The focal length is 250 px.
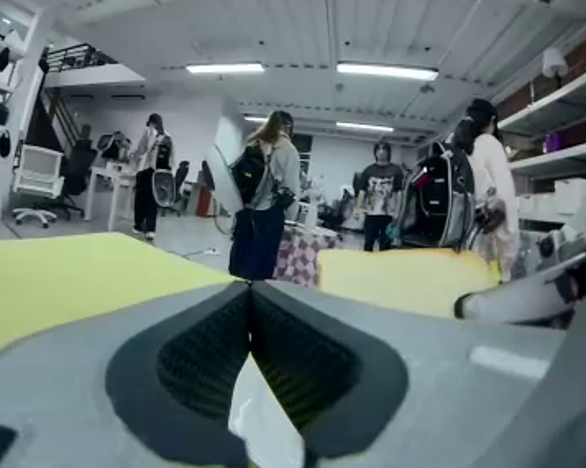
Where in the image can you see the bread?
[402, 279]

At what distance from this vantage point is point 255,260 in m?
1.605

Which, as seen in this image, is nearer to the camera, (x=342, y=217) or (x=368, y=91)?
(x=368, y=91)

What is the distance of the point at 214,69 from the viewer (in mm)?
2818

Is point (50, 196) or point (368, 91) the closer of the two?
point (50, 196)

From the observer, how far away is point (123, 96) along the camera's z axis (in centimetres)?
396.8

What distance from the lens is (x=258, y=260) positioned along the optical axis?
160.9cm

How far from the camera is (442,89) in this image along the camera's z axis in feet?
11.385

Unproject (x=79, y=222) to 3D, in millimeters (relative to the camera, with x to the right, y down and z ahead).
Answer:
(-2704, 24, 2536)

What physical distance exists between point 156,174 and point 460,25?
157.18 inches

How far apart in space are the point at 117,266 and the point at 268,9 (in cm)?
300.3

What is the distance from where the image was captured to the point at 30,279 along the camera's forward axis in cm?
21.5

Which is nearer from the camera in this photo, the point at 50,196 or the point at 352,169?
the point at 50,196

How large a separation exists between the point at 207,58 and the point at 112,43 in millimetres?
1660

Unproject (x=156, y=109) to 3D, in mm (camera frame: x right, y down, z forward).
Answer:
(-2786, -2460, 4116)

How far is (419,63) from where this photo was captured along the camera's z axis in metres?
2.819

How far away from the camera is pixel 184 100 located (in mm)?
4157

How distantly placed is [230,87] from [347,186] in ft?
10.487
